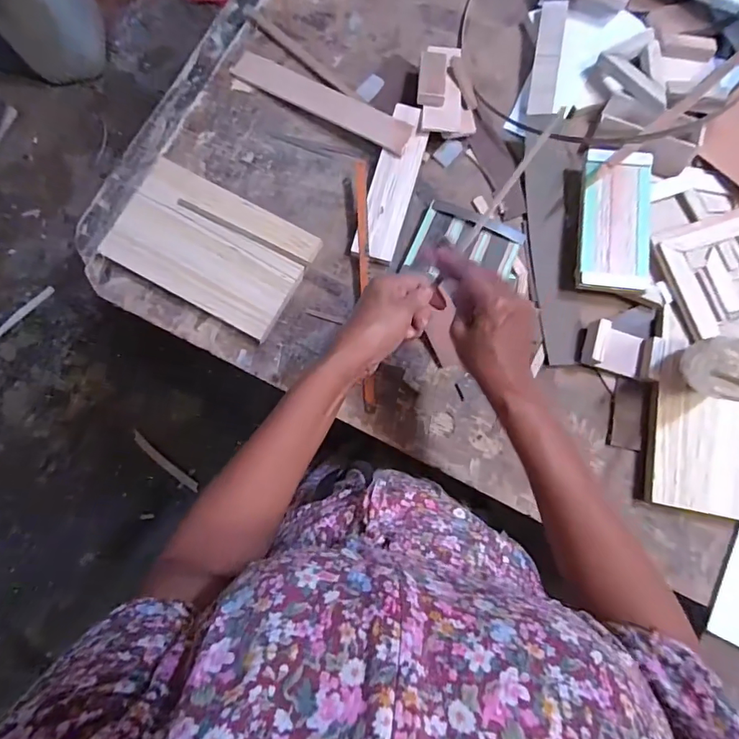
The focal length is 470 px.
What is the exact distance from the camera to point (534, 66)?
22.89 inches

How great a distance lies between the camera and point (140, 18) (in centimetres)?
144.3

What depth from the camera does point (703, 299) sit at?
0.530 m

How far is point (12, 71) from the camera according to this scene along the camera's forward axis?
1.305m

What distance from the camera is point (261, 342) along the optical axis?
1.821 ft

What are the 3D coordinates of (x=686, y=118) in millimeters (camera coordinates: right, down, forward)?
(376, -299, 536)

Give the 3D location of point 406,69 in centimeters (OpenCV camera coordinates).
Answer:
(5.1, -40.5, 60.7)

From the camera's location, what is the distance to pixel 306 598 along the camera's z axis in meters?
0.236

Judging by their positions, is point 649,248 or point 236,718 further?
point 649,248

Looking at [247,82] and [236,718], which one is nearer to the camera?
[236,718]

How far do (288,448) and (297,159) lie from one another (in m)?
0.408

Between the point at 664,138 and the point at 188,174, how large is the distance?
57.6 centimetres

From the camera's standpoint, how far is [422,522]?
1.162 feet

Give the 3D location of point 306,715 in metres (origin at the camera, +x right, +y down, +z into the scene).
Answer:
(-0.025, 0.137, 0.194)

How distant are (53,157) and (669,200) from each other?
1684 millimetres

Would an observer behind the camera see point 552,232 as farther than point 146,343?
No

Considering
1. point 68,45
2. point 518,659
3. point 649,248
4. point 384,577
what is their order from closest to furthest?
point 518,659, point 384,577, point 649,248, point 68,45

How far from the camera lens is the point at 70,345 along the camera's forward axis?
4.432ft

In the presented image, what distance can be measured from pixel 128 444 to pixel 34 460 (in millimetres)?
239

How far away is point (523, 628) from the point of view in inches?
9.45

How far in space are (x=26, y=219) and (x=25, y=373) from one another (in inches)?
19.80

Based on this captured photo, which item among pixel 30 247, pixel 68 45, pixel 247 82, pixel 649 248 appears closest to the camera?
pixel 649 248

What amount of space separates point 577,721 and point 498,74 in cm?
68.8
